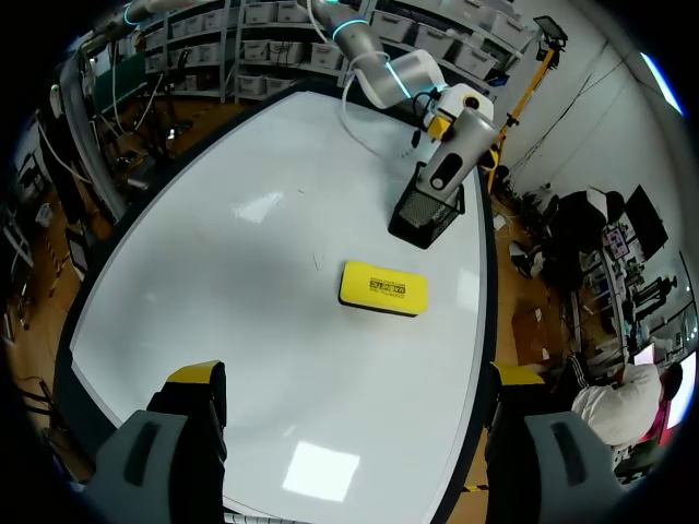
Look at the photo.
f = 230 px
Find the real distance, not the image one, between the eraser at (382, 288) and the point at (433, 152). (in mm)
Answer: About 443 mm.
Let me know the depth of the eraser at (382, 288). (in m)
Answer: 0.275 m, roughly.
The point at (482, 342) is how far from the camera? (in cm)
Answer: Roughly 29.8 cm.
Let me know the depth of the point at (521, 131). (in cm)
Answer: Close to 157.7 cm.
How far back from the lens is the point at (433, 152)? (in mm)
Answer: Maybe 524 mm.
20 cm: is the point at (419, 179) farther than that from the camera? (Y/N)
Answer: Y
